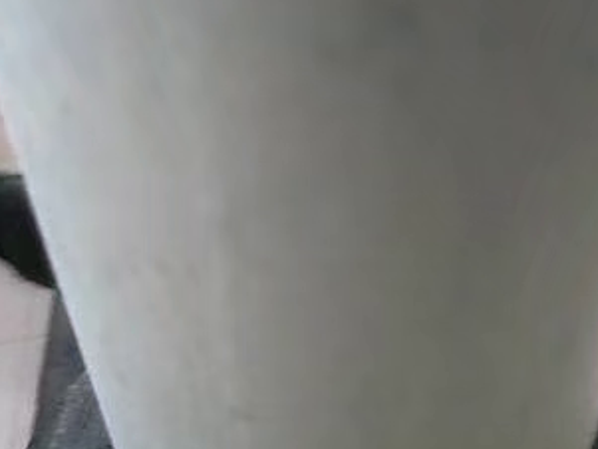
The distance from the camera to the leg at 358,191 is 4.4 centimetres.
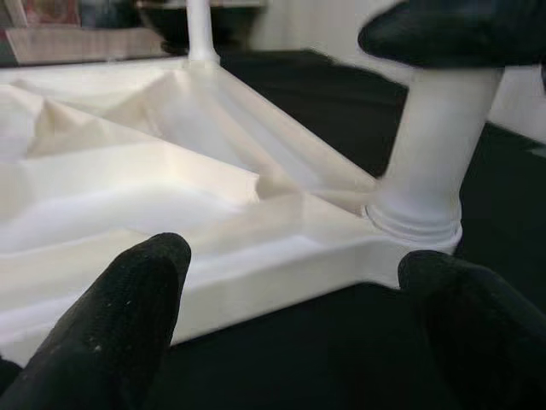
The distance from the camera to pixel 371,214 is 20.2 centimetres.
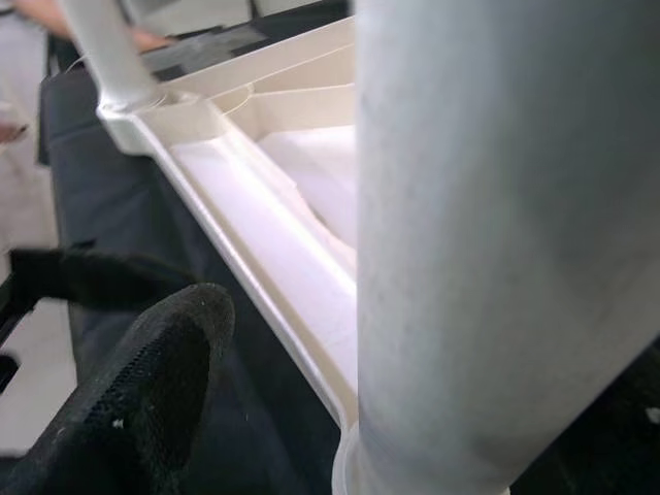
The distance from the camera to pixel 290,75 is 33.3 centimetres.
